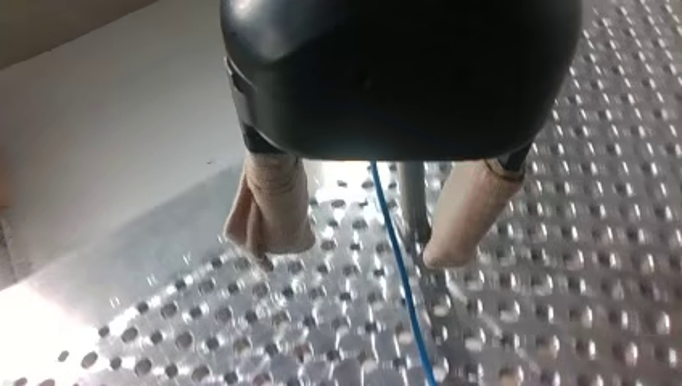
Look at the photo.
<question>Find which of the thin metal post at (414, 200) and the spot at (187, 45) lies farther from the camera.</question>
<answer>the spot at (187, 45)</answer>
